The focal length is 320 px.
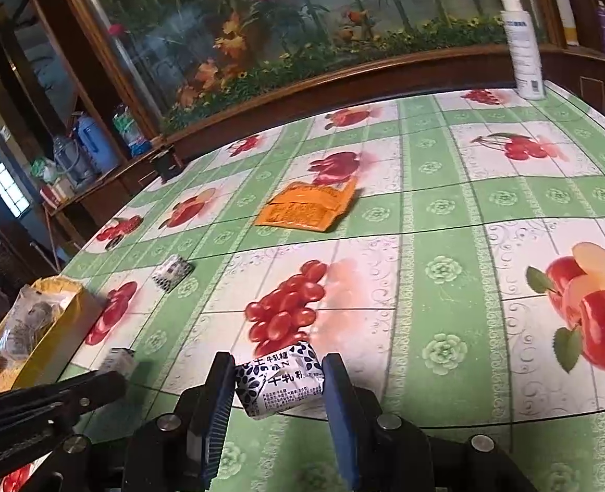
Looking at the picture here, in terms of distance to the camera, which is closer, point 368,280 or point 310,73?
point 368,280

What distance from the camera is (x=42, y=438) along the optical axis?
80 mm

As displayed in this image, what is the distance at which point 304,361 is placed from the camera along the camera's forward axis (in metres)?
0.111

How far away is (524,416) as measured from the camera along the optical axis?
97mm

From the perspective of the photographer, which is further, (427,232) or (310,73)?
(310,73)

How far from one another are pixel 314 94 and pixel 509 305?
1129 millimetres

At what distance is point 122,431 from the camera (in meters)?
0.160

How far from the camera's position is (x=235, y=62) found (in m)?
1.129

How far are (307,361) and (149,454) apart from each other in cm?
6.8

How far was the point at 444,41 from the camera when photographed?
2.970 feet

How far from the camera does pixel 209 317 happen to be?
8.72 inches

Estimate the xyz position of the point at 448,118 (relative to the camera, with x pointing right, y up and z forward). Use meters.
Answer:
(0.186, 0.164, 0.354)

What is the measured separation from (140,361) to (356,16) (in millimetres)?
1244

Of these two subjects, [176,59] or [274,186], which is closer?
[274,186]

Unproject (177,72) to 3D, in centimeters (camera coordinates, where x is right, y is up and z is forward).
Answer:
(-52.7, 78.5, 120.0)

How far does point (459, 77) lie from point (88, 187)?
5.884 ft

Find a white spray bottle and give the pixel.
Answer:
(522, 44)

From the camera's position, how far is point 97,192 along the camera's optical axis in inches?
56.26
